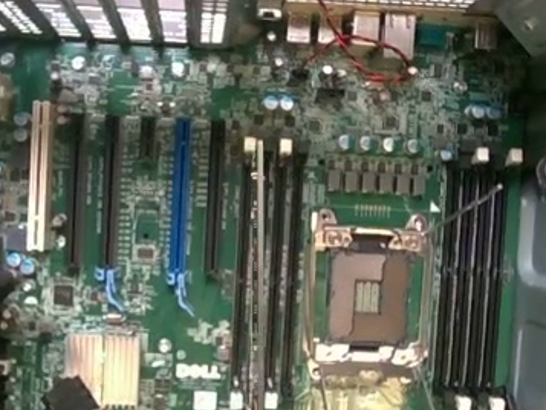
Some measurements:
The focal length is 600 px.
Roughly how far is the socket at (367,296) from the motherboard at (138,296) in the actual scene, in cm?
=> It's about 13.9 centimetres.
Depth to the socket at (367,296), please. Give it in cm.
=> 37.3 centimetres.
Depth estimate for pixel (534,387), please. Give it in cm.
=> Roughly 35.9 centimetres.
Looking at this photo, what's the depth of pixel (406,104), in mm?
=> It's 377 millimetres away.
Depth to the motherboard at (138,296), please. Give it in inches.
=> Around 14.0 inches.
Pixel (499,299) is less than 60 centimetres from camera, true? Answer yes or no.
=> yes
